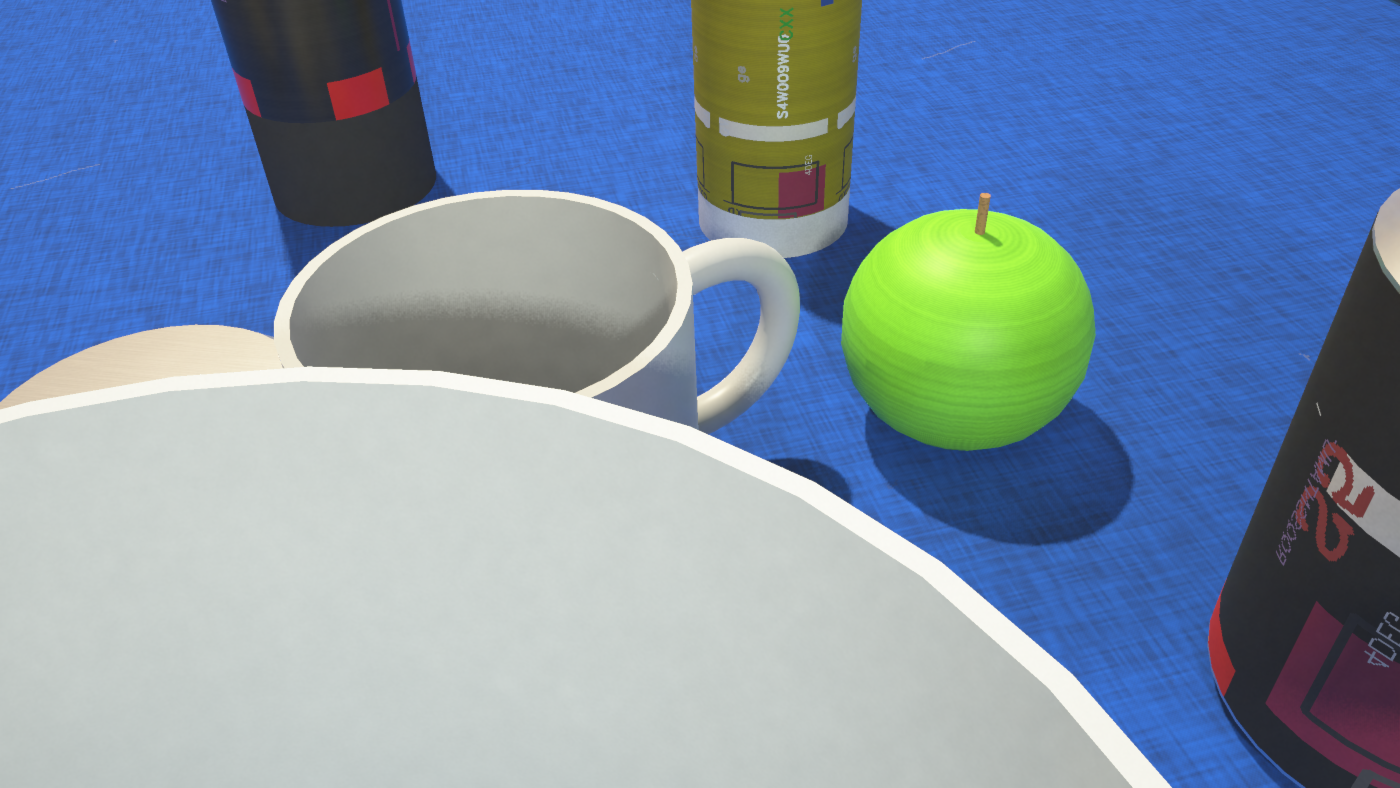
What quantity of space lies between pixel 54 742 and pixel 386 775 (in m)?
0.053

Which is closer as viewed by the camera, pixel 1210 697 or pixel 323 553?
pixel 323 553

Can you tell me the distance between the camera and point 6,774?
167 millimetres

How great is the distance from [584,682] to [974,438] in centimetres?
13.7

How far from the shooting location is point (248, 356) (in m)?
0.281

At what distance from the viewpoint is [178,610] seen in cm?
16.4

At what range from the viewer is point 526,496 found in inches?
5.90

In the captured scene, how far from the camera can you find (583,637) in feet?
0.543

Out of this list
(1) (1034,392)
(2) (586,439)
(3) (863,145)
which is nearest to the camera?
(2) (586,439)

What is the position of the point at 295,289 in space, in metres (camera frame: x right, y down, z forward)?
(-0.084, -0.022, 0.230)

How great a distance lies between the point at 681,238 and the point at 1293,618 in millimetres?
234

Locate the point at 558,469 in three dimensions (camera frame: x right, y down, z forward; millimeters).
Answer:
(-18, 10, 145)

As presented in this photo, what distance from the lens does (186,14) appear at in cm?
56.1

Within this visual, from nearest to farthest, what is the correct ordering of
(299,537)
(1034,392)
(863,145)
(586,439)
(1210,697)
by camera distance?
1. (586,439)
2. (299,537)
3. (1210,697)
4. (1034,392)
5. (863,145)

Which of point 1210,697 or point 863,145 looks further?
point 863,145

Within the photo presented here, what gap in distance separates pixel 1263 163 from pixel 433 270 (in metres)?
0.315

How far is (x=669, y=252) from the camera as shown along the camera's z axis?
0.237m

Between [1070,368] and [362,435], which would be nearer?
[362,435]

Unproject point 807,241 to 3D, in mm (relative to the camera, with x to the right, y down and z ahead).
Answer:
(36, -51, 370)

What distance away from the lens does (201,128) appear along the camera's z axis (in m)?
0.461

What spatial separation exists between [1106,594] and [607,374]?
0.132m

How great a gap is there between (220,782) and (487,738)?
1.81 inches

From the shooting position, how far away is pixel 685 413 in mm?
231
